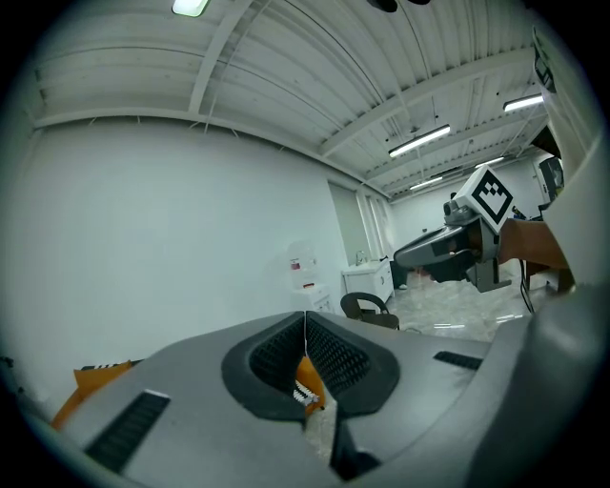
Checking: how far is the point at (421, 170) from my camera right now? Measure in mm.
3781 mm
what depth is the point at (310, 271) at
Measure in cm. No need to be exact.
144 cm
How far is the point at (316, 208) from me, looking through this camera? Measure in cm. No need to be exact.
226 cm
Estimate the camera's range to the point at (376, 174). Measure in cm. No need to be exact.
365 cm
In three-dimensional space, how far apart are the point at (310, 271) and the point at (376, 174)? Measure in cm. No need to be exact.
367 cm
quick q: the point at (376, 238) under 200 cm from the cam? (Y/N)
N
